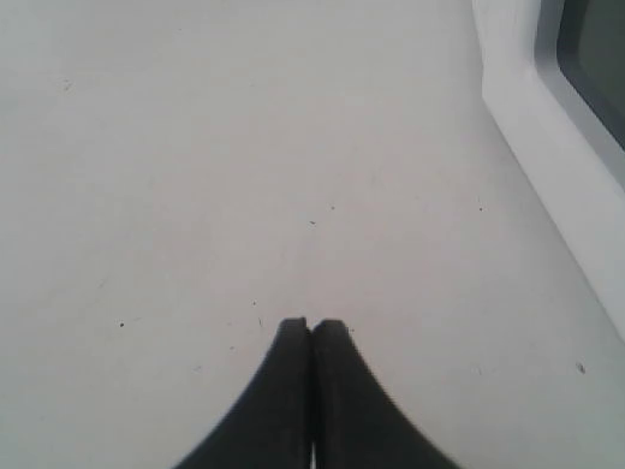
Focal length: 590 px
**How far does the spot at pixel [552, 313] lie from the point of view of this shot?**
272 millimeters

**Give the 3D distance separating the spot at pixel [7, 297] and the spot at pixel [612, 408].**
287 millimeters

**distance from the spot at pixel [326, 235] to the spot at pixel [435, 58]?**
199 millimeters

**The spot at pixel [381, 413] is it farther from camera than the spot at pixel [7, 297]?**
no

